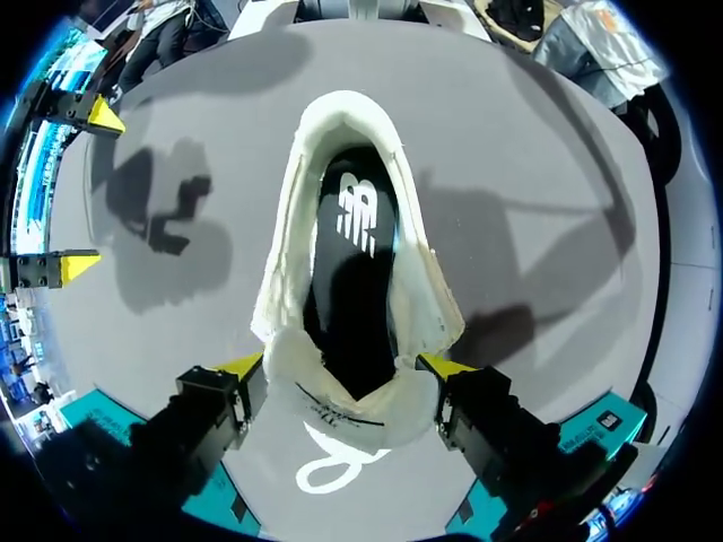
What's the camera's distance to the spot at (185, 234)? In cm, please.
21.1 centimeters
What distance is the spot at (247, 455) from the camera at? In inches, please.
9.0 inches
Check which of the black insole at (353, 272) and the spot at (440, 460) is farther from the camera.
the spot at (440, 460)
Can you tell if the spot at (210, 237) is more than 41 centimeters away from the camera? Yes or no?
no
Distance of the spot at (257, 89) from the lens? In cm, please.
19.9 centimeters
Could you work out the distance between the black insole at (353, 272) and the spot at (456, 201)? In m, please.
0.124 meters
